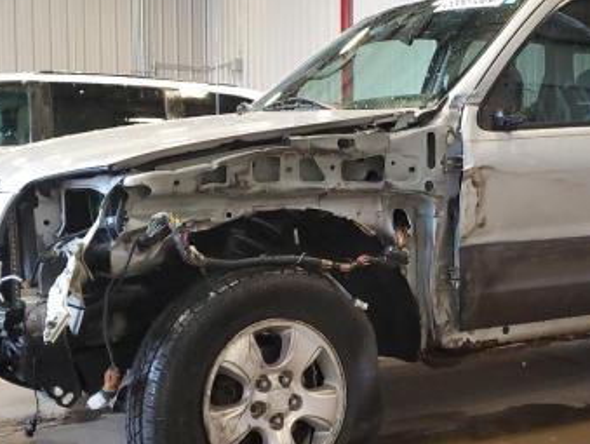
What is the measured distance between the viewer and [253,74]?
1454 centimetres

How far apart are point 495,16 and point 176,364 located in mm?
1867

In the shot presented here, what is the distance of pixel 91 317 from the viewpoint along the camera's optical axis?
2.86m

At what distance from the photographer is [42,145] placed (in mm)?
3407

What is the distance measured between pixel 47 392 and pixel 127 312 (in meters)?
0.34

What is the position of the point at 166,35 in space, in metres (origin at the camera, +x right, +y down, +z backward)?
(-2.01, -2.93, -15.24)

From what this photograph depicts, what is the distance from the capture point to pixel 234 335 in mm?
2851

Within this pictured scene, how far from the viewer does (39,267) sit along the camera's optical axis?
10.00 feet

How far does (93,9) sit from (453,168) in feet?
39.8

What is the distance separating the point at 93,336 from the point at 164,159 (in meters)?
0.58

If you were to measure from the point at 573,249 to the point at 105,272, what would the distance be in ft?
5.74

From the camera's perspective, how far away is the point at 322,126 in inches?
121

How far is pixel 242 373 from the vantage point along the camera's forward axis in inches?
113

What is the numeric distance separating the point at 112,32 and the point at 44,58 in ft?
3.77

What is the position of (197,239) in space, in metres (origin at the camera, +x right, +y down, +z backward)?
(-0.32, 0.06, -3.11)

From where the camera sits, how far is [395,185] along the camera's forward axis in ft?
10.5

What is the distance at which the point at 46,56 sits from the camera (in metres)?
14.1

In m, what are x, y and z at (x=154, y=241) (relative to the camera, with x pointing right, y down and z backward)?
(-0.41, 0.06, -2.79)

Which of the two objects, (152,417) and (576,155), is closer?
(152,417)

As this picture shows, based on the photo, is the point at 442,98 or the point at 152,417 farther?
the point at 442,98
